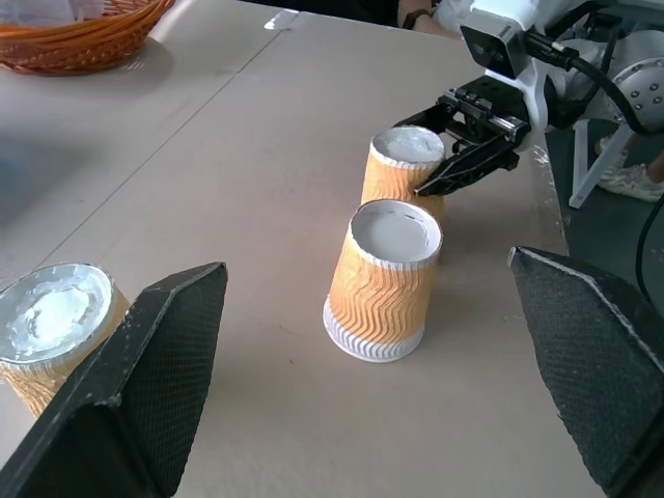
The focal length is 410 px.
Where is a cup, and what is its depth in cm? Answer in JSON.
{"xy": [375, 311], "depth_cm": 23.2}
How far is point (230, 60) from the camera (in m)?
0.532
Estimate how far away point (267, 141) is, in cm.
41.5
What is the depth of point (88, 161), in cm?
37.5
